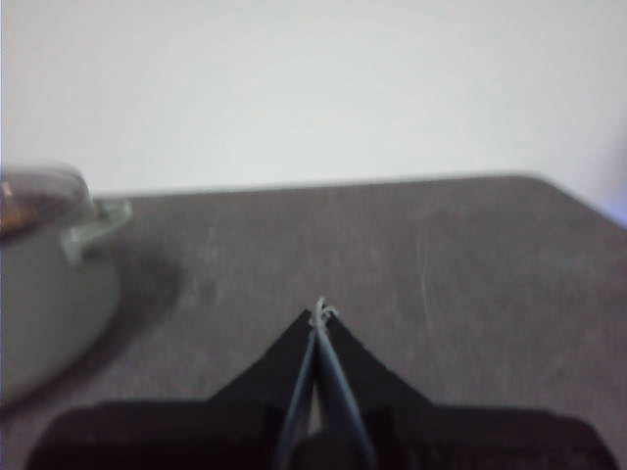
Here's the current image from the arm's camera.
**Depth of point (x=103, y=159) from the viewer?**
About 0.752 metres

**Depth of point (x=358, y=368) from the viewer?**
About 0.094 metres

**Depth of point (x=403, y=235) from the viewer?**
About 0.582 metres

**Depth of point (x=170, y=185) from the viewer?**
About 0.781 metres

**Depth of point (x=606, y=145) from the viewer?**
About 0.782 metres

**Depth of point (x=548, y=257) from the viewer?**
About 0.512 metres

